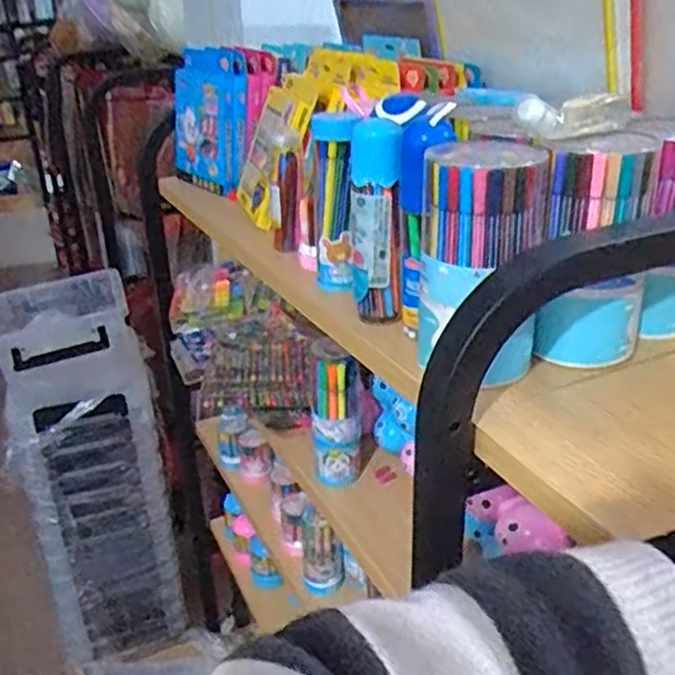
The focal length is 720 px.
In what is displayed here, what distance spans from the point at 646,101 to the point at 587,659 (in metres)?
0.581

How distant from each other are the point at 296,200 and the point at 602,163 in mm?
379

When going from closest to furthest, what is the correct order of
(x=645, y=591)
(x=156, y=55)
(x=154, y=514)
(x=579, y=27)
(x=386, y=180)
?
1. (x=645, y=591)
2. (x=386, y=180)
3. (x=579, y=27)
4. (x=154, y=514)
5. (x=156, y=55)

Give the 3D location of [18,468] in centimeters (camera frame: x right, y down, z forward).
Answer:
(-56.9, 23.4, 128.0)

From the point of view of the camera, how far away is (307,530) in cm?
95.7

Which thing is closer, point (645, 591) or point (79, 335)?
point (645, 591)

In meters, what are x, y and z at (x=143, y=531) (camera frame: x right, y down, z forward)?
(-0.368, 0.368, 1.356)

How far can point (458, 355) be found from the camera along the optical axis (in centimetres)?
47.3

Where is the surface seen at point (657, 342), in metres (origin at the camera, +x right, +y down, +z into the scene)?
(0.268, 0.005, 0.600)

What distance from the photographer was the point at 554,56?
79.2cm

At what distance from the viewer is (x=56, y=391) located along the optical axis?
1.188m

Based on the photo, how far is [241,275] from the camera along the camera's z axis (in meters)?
1.259

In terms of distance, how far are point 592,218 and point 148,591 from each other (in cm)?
121.2

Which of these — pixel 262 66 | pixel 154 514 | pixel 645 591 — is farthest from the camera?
pixel 154 514

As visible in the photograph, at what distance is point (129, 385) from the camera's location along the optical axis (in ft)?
4.061

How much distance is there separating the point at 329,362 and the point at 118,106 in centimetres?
180.0

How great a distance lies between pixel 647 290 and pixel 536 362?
4.42 inches

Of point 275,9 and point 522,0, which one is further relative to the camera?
point 275,9

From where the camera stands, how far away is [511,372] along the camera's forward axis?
552mm

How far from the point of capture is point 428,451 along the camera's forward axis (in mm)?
509

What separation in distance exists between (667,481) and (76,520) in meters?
1.131

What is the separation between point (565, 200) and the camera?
1.737 ft

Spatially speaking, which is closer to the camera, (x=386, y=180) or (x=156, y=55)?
(x=386, y=180)
